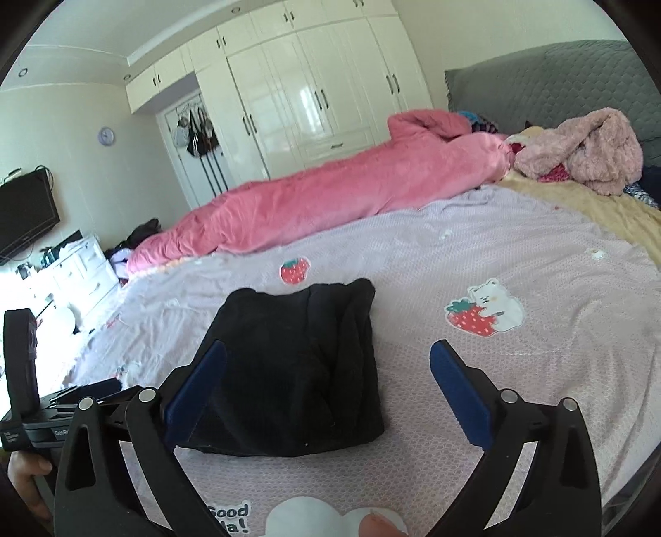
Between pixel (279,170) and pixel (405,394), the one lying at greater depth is pixel (279,170).
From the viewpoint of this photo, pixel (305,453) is 0.152m away.
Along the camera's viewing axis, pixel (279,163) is 2.504m out.
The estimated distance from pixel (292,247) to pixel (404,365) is 0.374m.
